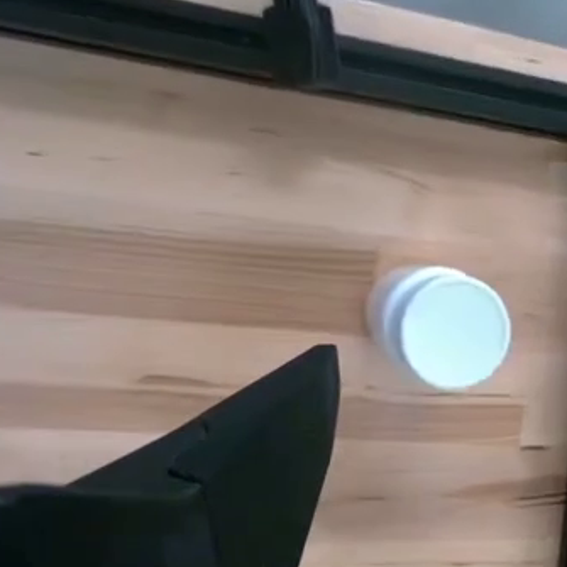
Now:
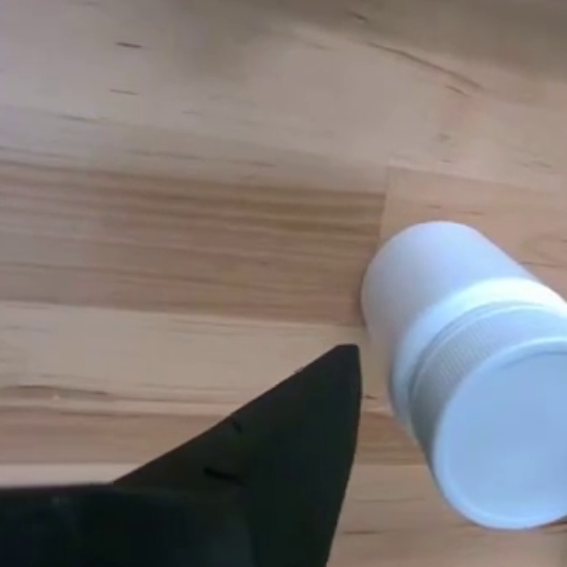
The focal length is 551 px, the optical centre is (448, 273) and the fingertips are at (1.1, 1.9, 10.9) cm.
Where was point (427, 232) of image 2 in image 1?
[404, 270]
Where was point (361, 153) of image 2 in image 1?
[363, 227]
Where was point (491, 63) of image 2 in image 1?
[436, 174]
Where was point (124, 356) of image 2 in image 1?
[220, 356]
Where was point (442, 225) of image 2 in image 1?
[413, 268]
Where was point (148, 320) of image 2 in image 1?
[238, 332]
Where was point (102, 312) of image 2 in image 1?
[210, 327]
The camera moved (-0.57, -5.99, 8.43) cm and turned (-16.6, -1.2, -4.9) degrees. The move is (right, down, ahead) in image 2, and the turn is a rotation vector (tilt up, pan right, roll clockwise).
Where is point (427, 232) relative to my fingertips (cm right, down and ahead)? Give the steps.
Same point in image 1: (404, 270)
Lens distortion: small
Without the rotation = (404, 270) rotated by (16.6, 1.2, 4.9) degrees = (421, 102)
Parallax in y = 102 − 232 = -130 px
Pixels from centre = 102 − 273 = -171 px
Depth = (focal length × move down − pixels from centre × move ahead) / parallax = (551 × (-5.99) − (-171) × 8.43) / (-130) = (-3300.49 − (-1441.53)) / (-130) = -1858.96 / (-130) = 14.3 cm
Right of the camera = (x − centre x) × depth / focal length = (427 − 448) × 14.3 / 551 = -0.5 cm
Down from the camera = (y − centre y) × depth / focal length = (232 − 273) × 14.3 / 551 = -1.1 cm
Offset = (right, down, depth) − fingertips = (-0.5, -1.1, 14.3) − (1.1, 1.9, 10.9) = (-1.6, -3.0, 3.4) cm
Would the fingertips close on that exact spot? no
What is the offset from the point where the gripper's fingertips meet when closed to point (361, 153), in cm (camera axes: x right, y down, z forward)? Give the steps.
Same point in image 1: (363, 227)
Lens distortion: small
Without the rotation = (363, 227) rotated by (16.6, 1.2, 4.9) degrees = (381, 51)
Parallax in y = 51 − 153 = -102 px
Pixels from centre = 51 − 273 = -222 px
Depth = (focal length × move down − pixels from centre × move ahead) / parallax = (551 × (-5.99) − (-222) × 8.43) / (-102) = (-3300.49 − (-1871.46)) / (-102) = -1429.03 / (-102) = 14.0 cm
Right of the camera = (x − centre x) × depth / focal length = (361 − 448) × 14.0 / 551 = -2.2 cm
Down from the camera = (y − centre y) × depth / focal length = (153 − 273) × 14.0 / 551 = -3.0 cm
Offset = (right, down, depth) − fingertips = (-2.2, -3.0, 14.0) − (1.1, 1.9, 10.9) = (-3.3, -4.9, 3.1) cm
Would the fingertips close on that exact spot? no
